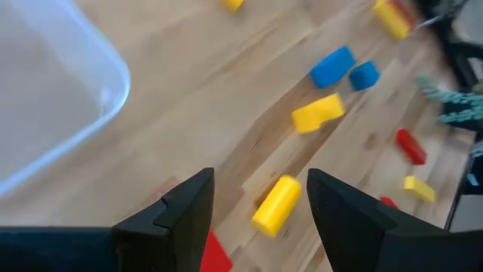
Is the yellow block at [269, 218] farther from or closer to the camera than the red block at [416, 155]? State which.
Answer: closer
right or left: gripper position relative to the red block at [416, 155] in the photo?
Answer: left
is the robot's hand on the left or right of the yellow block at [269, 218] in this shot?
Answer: left
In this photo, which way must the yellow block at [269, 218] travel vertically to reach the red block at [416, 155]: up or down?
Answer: up
